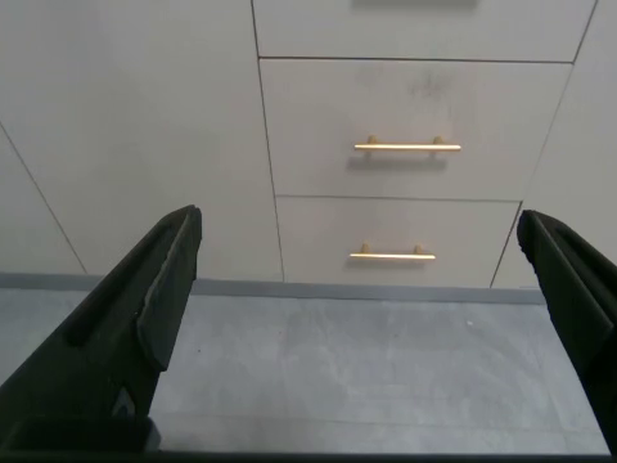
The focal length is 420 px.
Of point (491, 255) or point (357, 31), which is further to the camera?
point (491, 255)

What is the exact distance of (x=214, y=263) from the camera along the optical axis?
2.873 ft

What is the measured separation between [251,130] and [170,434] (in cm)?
52.2

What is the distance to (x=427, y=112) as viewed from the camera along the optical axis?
1.949 feet

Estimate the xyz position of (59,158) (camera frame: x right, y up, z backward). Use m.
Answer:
(-0.406, 0.119, -0.711)

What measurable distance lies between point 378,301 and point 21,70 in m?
0.711

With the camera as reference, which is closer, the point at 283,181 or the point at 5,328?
the point at 283,181

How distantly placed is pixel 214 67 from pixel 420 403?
626 mm

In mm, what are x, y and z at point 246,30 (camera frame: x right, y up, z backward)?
(-78, 255, -536)

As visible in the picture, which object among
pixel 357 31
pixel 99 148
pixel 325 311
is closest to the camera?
pixel 357 31

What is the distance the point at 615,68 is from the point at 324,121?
1.297 feet

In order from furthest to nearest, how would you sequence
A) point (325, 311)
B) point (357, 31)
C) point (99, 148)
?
point (325, 311)
point (99, 148)
point (357, 31)

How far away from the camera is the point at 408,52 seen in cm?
53.7

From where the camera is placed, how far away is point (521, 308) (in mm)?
846

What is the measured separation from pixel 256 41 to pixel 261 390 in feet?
1.861

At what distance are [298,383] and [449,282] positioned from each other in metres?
0.363

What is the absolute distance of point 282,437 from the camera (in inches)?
27.35

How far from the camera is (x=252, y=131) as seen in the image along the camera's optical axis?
0.641m

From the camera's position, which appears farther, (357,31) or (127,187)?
(127,187)

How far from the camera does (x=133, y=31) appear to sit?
550 millimetres

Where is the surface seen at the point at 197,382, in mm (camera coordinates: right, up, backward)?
(-201, -274, -778)

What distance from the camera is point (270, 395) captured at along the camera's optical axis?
74.8 centimetres

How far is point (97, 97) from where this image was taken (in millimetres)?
622
